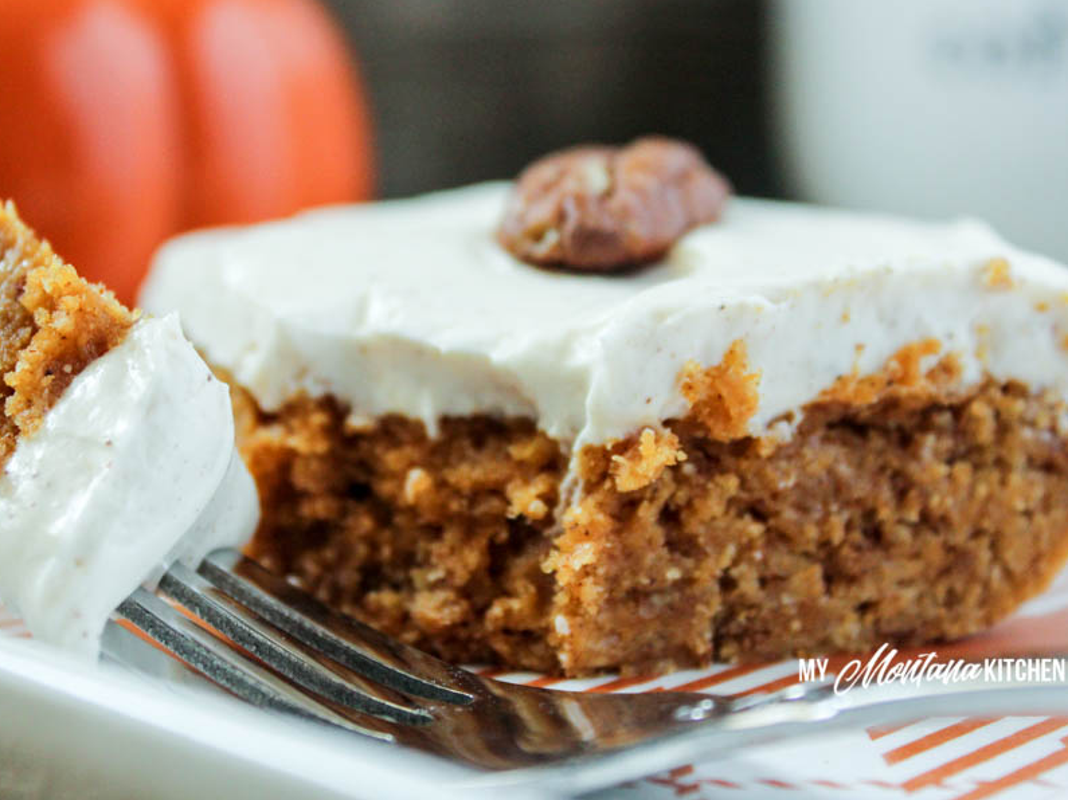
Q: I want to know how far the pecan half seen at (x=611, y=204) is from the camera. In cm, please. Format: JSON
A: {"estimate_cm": 24}
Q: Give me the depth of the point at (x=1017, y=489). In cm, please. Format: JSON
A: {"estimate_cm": 24}
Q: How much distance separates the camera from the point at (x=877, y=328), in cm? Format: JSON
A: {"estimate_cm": 22}
